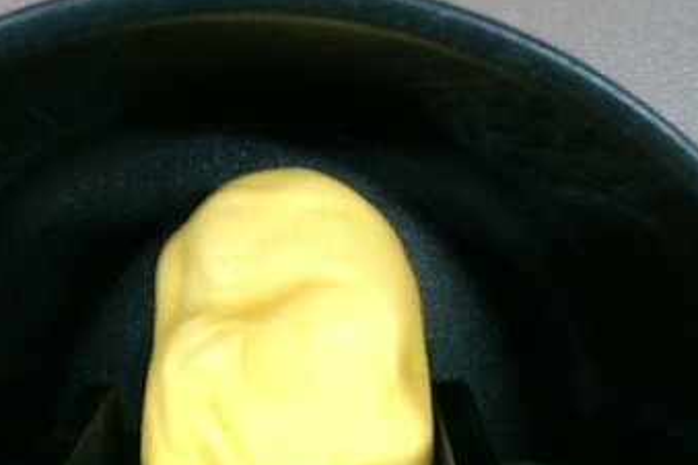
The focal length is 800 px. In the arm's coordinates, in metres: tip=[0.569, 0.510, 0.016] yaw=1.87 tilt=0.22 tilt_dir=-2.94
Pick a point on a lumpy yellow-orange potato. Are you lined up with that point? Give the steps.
Lumpy yellow-orange potato: pixel (287, 402)
Where the gripper would land: (273, 416)
Gap right in the picture: about 0.004 m
Gap up in the picture: about 0.011 m
Picture right, in the arm's axes = (cos(yaw), sin(yaw)) = (cos(1.87), sin(1.87)) = (-0.295, 0.956)
Picture up, in the arm's axes = (-sin(yaw), cos(yaw)) = (-0.956, -0.295)
Move = gap right * picture right + gap up * picture up = 0.004 * (-0.295, 0.956) + 0.011 * (-0.956, -0.295) = (-0.012, 0.001) m
New position = tip + move = (0.569, 0.510) + (-0.012, 0.001) = (0.557, 0.511) m
Distance to move = sqrt((-0.012)^2 + 0.001^2) = 0.012 m
Lined up (within 0.02 m)? 0.012 < 0.02, so yes
